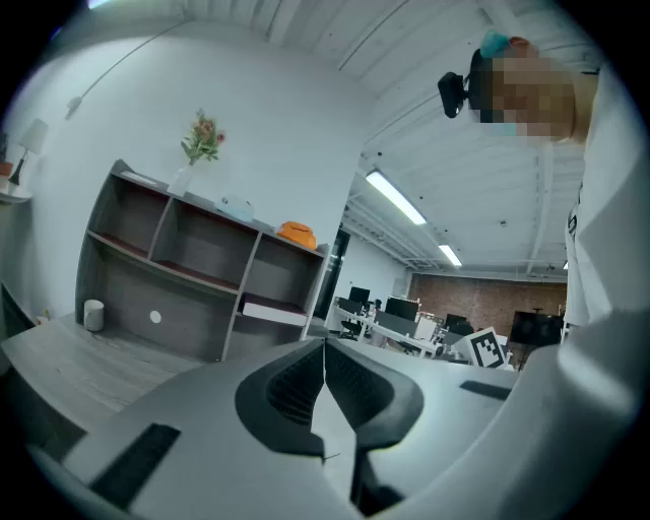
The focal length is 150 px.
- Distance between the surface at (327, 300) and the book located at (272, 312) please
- ~3.34 metres
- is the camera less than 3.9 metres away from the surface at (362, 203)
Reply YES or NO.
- YES
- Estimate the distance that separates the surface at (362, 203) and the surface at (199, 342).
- Looks like 2.96 metres.
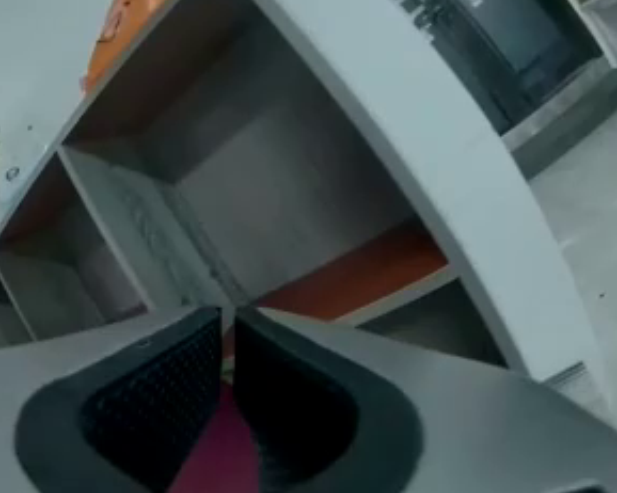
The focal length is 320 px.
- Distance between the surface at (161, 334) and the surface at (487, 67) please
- ~3.08 metres
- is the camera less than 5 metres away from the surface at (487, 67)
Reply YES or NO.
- YES
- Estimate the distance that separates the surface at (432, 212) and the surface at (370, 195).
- Looks like 0.14 metres.
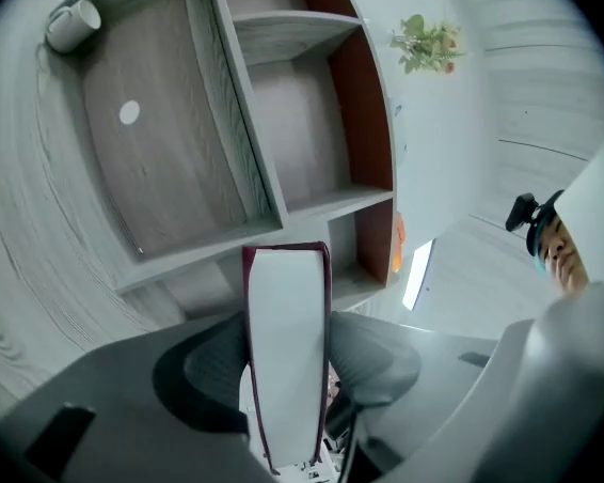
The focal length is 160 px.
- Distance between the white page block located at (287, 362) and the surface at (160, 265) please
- ~0.24 metres
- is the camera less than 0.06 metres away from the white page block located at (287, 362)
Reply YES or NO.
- NO
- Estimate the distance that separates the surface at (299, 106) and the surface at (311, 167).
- Looks like 0.13 metres.
